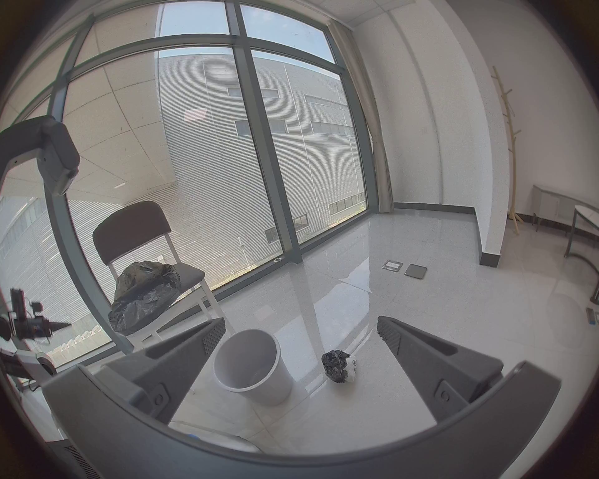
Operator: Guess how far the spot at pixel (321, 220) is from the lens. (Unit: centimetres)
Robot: About 167 cm.
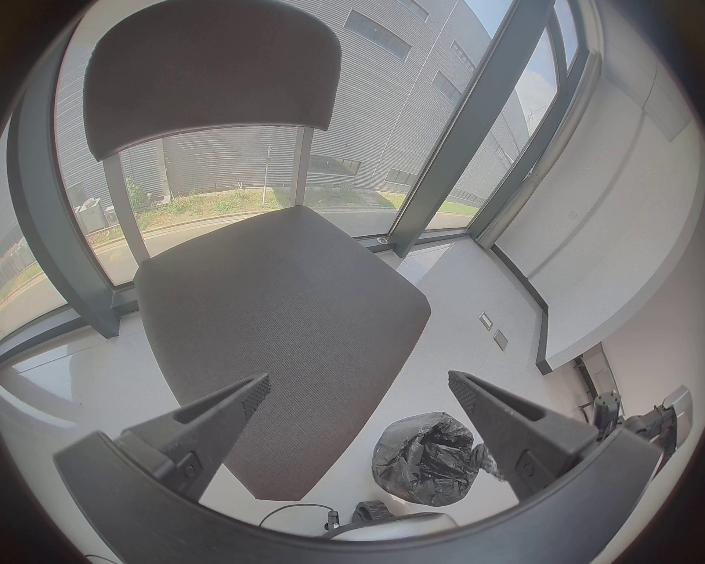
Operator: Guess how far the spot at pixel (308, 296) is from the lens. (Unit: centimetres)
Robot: About 27 cm.
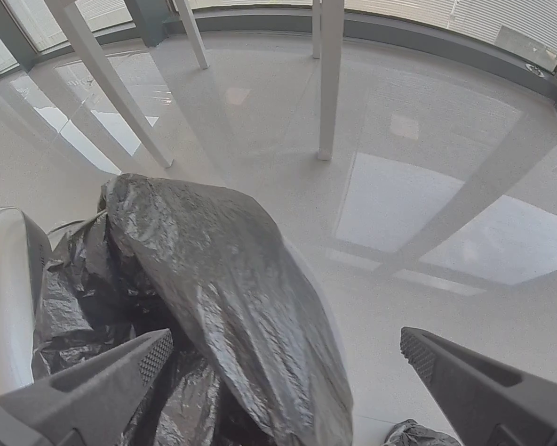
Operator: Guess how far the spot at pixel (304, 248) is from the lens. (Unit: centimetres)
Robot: About 37 cm.
